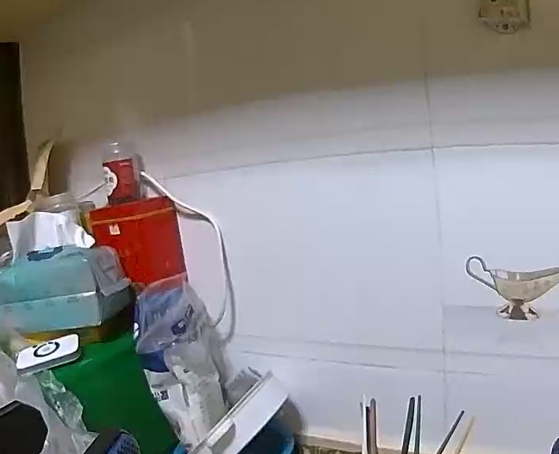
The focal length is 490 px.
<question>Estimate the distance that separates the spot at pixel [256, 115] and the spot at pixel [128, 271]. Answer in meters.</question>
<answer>0.311 m</answer>
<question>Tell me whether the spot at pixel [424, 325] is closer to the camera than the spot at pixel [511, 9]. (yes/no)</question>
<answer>no</answer>
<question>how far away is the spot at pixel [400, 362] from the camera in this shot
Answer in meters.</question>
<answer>0.643 m</answer>
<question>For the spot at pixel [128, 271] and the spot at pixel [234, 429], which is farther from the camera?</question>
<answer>the spot at pixel [128, 271]</answer>
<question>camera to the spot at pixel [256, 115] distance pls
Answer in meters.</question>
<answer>0.691 m</answer>
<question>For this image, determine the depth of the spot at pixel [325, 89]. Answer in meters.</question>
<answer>0.630 m</answer>
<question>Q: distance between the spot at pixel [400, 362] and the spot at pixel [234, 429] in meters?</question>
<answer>0.245 m</answer>
